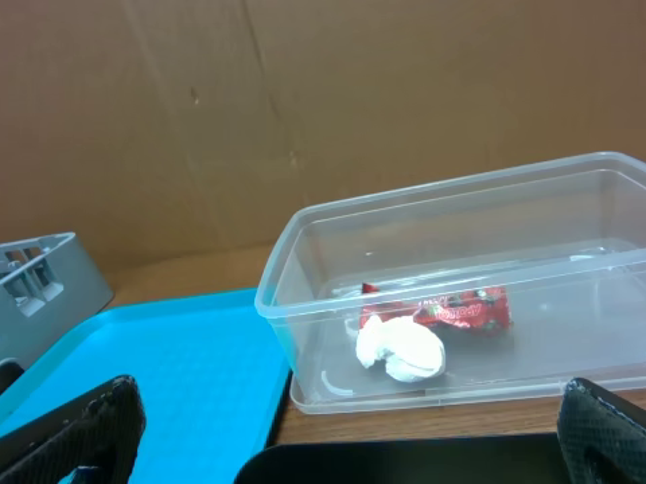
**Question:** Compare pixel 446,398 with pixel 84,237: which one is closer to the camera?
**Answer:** pixel 446,398

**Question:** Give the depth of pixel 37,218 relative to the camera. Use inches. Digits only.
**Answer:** 28.2

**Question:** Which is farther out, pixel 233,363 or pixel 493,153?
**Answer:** pixel 493,153

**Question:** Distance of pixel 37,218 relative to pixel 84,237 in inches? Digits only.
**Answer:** 3.0

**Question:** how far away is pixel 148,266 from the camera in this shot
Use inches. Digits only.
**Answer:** 27.8

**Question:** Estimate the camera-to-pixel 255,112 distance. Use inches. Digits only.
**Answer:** 22.9

